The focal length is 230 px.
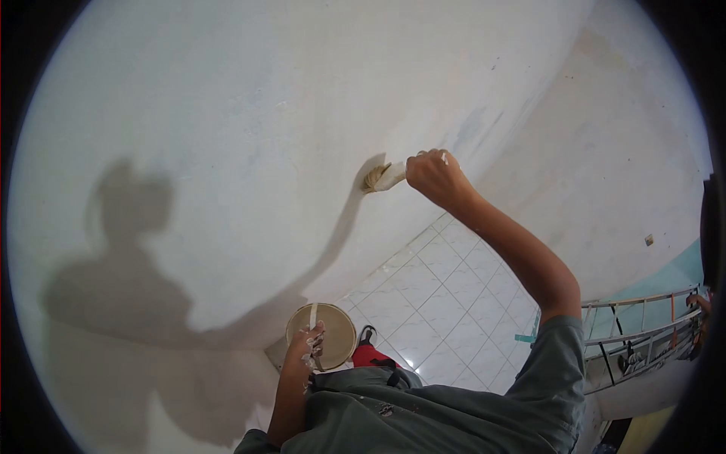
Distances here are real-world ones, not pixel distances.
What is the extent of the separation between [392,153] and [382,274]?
126.3 cm

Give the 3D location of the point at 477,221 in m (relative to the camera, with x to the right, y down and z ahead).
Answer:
(0.159, -0.016, 0.301)

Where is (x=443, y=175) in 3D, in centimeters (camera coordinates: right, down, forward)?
(11.0, -7.9, 30.5)

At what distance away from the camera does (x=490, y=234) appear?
0.30 meters

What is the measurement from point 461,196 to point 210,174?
1.013 feet

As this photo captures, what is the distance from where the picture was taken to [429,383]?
4.437 ft

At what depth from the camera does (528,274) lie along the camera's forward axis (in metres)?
0.28

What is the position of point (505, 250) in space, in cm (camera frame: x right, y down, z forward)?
(20.4, 2.6, 29.2)

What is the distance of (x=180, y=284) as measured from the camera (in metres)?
0.24

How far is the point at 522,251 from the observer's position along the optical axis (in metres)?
0.28

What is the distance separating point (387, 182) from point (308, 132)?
197 millimetres

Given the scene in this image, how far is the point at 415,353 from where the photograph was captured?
4.573ft

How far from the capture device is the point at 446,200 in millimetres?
323

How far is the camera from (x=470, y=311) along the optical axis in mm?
1614

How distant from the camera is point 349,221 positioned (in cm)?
55.7
